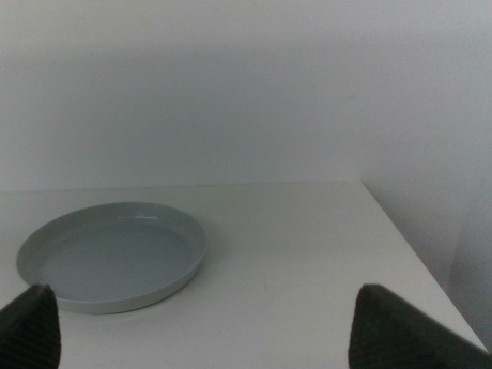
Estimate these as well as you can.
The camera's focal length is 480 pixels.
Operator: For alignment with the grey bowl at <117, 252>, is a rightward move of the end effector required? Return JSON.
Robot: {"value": false}
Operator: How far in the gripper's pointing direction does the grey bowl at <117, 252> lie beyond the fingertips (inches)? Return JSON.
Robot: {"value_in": 13.6}
